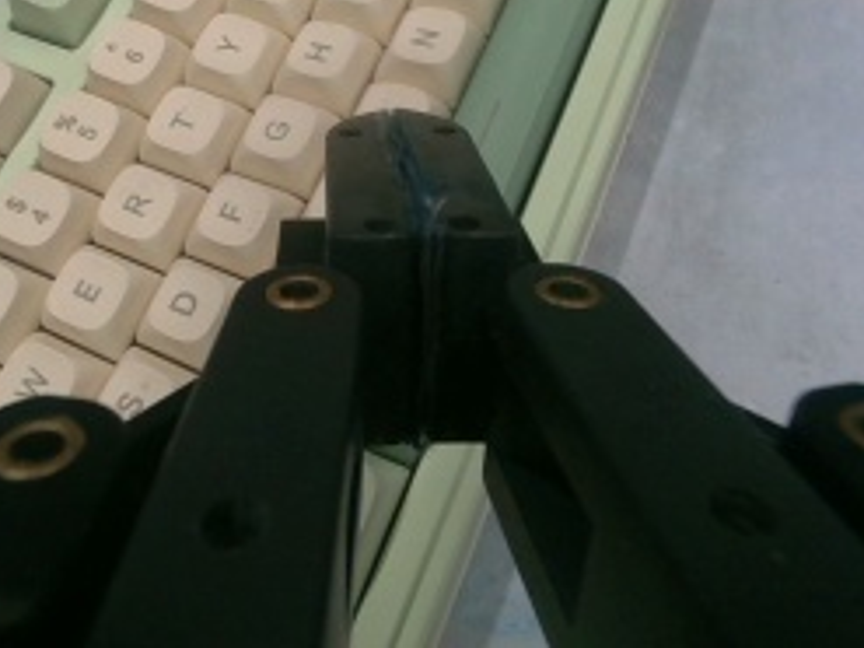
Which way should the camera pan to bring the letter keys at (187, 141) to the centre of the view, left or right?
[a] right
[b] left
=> b
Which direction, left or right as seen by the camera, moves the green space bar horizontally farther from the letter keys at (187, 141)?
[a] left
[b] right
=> b
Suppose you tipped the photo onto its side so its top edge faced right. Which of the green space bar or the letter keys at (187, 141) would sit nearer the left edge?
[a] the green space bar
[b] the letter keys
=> b
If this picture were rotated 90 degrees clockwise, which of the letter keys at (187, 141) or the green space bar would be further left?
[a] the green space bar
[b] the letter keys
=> b
